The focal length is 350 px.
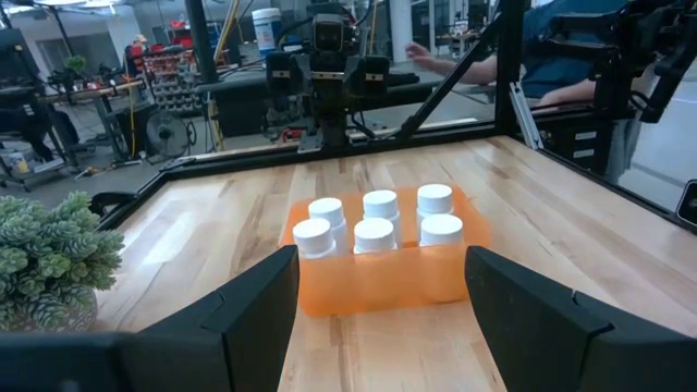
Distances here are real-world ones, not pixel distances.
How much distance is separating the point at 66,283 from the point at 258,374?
1.042ft

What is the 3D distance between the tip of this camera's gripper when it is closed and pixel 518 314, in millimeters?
42

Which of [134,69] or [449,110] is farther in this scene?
[134,69]

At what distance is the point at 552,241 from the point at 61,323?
0.484 metres

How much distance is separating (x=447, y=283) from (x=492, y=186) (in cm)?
27.4

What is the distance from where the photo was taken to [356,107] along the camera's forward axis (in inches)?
28.95

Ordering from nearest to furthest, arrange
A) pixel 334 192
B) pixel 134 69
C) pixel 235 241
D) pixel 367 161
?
pixel 235 241 → pixel 334 192 → pixel 367 161 → pixel 134 69

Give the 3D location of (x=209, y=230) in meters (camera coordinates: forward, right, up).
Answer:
(0.527, -0.213, -0.045)

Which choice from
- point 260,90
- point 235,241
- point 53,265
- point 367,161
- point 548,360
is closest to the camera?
point 548,360

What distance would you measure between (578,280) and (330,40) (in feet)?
1.525

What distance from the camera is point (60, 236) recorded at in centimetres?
29.0

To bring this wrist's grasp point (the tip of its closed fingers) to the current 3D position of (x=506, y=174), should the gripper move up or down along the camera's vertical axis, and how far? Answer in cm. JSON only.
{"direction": "up", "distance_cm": 6.1}

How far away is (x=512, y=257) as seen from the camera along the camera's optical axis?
1.248ft

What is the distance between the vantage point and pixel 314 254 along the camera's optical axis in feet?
1.048

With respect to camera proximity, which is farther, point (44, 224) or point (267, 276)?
point (44, 224)

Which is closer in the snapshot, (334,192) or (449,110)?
(334,192)

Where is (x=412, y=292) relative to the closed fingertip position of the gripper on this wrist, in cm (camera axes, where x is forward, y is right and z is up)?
(21.3, 4.5, -6.6)

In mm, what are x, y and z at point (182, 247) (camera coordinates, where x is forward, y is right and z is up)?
(488, -235, -66)

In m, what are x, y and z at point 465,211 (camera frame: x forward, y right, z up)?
(0.357, 0.115, -0.012)

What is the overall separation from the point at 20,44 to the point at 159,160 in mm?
1556

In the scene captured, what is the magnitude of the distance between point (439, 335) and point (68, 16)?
5046 millimetres

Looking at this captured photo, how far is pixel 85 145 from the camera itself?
349.3 cm

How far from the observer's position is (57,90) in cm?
335.9

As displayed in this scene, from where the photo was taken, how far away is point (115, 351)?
0.115ft

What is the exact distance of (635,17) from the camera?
75.0 cm

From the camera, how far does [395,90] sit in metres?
1.094

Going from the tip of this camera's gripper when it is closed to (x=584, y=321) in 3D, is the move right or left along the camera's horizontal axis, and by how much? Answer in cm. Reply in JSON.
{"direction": "right", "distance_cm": 3.1}
